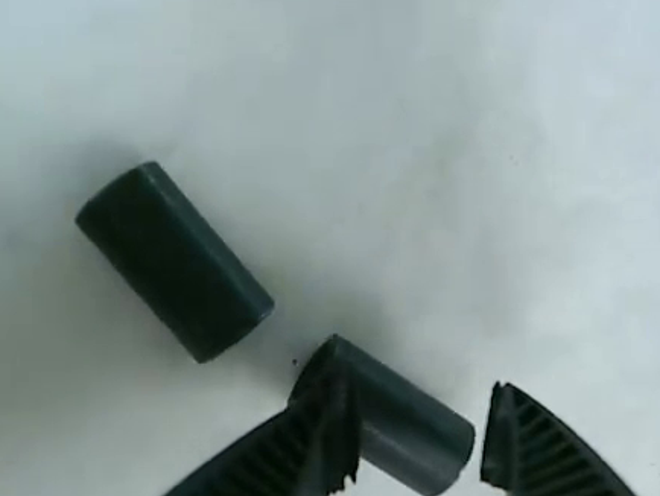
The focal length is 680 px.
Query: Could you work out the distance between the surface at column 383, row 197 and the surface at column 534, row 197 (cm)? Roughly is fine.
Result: 3 centimeters
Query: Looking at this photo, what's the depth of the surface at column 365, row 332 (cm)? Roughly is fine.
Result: 14 centimeters
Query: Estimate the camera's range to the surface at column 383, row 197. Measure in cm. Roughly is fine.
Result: 14 centimeters
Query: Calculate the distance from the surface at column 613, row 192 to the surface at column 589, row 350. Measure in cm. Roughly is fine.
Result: 4 centimeters
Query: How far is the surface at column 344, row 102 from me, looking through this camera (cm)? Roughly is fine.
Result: 14 centimeters
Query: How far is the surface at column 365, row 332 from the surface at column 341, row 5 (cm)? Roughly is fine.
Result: 7 centimeters
